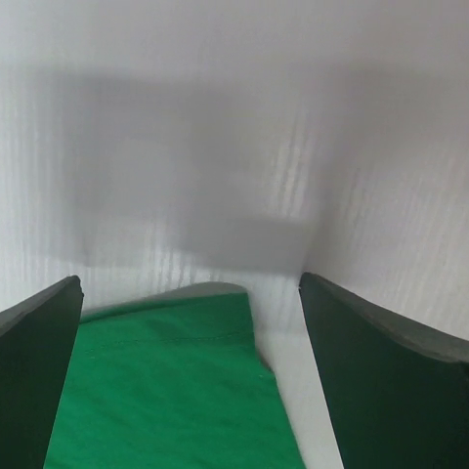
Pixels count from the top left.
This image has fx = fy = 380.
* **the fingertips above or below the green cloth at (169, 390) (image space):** above
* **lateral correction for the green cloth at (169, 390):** left
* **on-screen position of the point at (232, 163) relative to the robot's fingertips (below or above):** above
